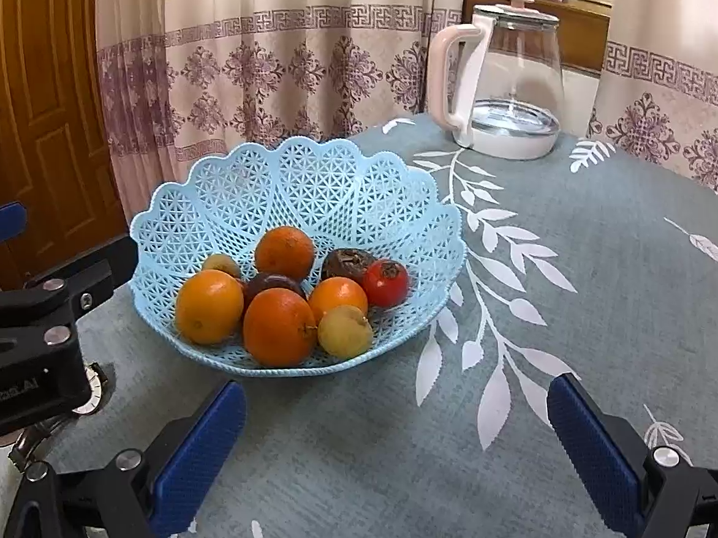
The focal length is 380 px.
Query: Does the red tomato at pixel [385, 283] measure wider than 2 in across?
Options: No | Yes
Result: No
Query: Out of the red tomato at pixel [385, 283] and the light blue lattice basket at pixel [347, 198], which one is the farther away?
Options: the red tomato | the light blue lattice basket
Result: the light blue lattice basket
